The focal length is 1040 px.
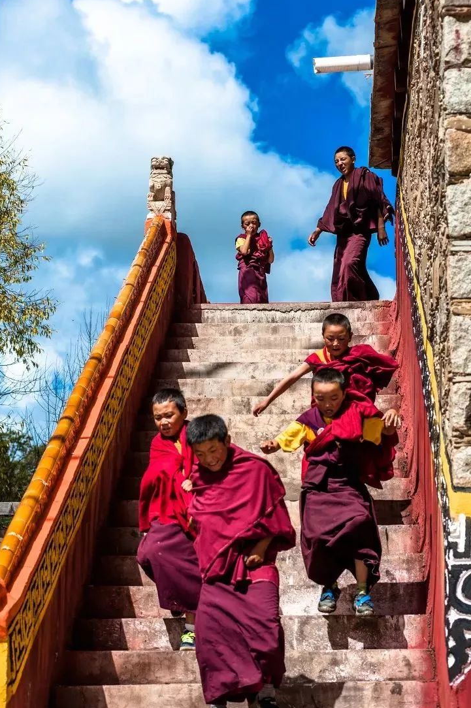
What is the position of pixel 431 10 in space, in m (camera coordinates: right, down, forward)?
(0.93, -1.63, 4.97)

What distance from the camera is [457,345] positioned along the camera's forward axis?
4.38m

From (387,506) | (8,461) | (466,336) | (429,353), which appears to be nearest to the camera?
(466,336)

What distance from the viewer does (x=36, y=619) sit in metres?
4.92

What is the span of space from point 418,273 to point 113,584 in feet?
8.43

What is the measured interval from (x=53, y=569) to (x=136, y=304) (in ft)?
10.5

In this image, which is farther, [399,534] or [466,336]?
[399,534]

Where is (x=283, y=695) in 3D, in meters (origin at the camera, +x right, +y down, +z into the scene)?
(0.23, 1.62, 4.95)

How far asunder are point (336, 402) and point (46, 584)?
174cm

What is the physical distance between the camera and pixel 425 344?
5549 millimetres

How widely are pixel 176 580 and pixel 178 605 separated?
0.13 meters

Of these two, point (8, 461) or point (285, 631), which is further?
point (8, 461)

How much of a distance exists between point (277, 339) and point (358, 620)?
3.53 metres

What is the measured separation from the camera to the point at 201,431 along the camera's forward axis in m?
4.86

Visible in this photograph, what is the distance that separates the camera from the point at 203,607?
15.7 ft

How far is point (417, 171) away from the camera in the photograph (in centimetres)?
607

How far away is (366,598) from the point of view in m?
5.25

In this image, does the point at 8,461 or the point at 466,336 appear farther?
the point at 8,461

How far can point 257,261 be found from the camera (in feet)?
37.5

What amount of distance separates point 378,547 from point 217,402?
2.44m

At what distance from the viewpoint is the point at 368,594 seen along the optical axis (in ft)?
17.3

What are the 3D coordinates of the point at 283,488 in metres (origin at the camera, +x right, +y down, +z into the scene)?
(0.23, 0.65, 5.03)

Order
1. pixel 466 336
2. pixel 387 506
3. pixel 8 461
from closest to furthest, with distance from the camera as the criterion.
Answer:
pixel 466 336 < pixel 387 506 < pixel 8 461
